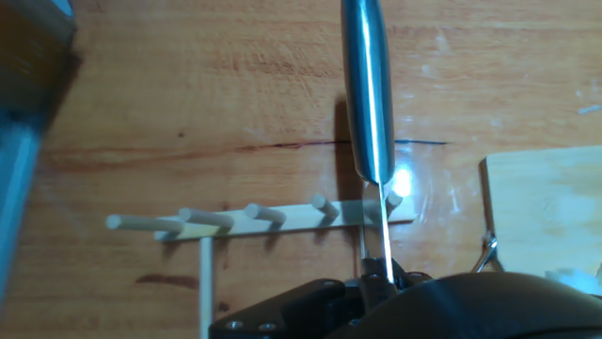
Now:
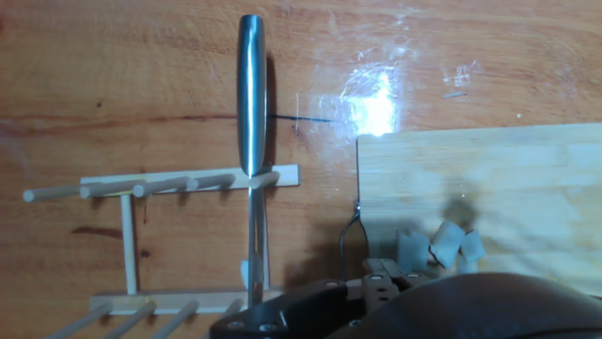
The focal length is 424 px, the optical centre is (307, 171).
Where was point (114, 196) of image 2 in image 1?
[191, 239]
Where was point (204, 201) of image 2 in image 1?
[296, 240]
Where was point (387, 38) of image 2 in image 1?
[504, 51]
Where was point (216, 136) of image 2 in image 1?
[311, 164]
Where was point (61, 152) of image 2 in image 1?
[135, 187]
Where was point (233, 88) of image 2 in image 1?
[331, 111]
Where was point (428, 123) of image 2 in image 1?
[565, 143]
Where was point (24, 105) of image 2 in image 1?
[98, 138]
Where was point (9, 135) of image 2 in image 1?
[78, 170]
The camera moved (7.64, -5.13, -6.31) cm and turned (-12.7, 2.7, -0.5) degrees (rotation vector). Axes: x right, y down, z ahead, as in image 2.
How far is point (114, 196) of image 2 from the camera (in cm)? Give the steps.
Same point in image 1: (191, 239)
Lens distortion: small
With the camera's turn undone = (191, 239) rotated by (12.7, -2.7, 0.5) degrees = (170, 144)
Parallax in x = 170 - 114 = 56 px
Pixels from centre = 170 - 307 = -137 px
Depth = (focal length × move right - pixels from centre × move ahead) / parallax = (424 × 7.64 - (-137) × (-6.31)) / 56 = (3239.36 - 864.47) / 56 = 2374.89 / 56 = 42.4 cm
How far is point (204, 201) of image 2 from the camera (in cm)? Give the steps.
Same point in image 1: (296, 240)
Lens distortion: small
With the camera's turn undone = (296, 240) rotated by (12.7, -2.7, 0.5) degrees = (276, 145)
Parallax in x = 276 - 204 = 72 px
Pixels from centre = 276 - 307 = -31 px
Depth = (focal length × move right - pixels from centre × move ahead) / parallax = (424 × 7.64 - (-31) × (-6.31)) / 72 = (3239.36 - 195.61) / 72 = 3043.75 / 72 = 42.3 cm
